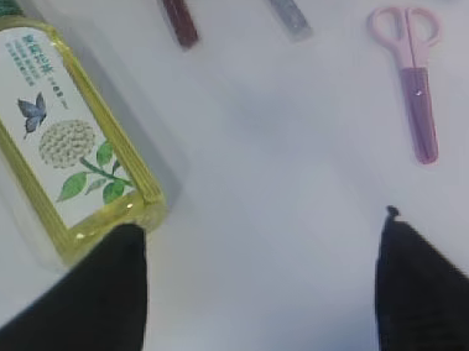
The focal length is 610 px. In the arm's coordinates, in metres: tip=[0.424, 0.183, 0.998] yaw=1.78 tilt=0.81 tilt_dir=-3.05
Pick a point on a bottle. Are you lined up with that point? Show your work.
Bottle: at (47, 120)
Spot straight below the gripper: (204, 345)
Gap right in the image ≈ -0.089 m
Gap up in the image ≈ 0.105 m
Image right, in the arm's axes = (cos(yaw), sin(yaw)) = (cos(1.78), sin(1.78)) = (-0.208, 0.978)
Image up, in the arm's axes = (-sin(yaw), cos(yaw)) = (-0.978, -0.208)
Move = gap right · image right + gap up · image up = -0.089 · (-0.208, 0.978) + 0.105 · (-0.978, -0.208) = (-0.084, -0.109) m
Target = tip + move = (0.424, 0.183) + (-0.084, -0.109) = (0.340, 0.074) m
Length of the move = √((-0.084)² + (-0.109)²) = 0.138 m
Lined up (within 0.02 m)? 0.138 ≥ 0.02, so no
